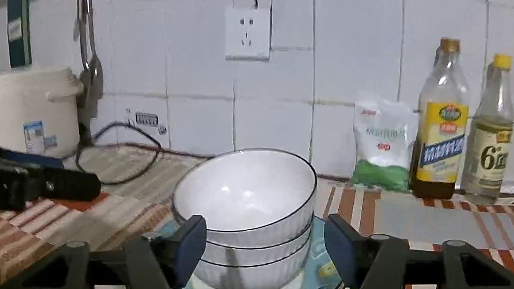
Could you estimate the x, y, z coordinates of the white rice cooker relative to the camera? I'd like them in cm, and the axes are x right, y down, z forward.
Answer: (-46.1, -7.8, 55.9)
